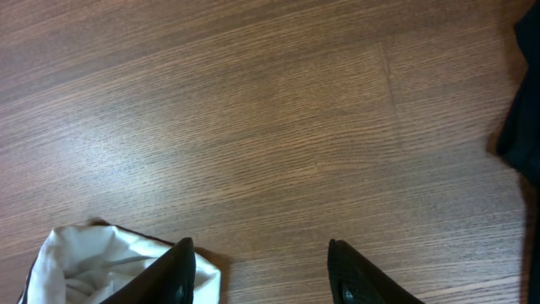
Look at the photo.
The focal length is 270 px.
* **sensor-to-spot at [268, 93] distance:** 9.7 inches
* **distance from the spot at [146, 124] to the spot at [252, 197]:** 4.8 inches
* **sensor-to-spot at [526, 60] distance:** 8.8 inches
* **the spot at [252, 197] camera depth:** 9.9 inches
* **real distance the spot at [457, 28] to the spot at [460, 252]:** 7.5 inches
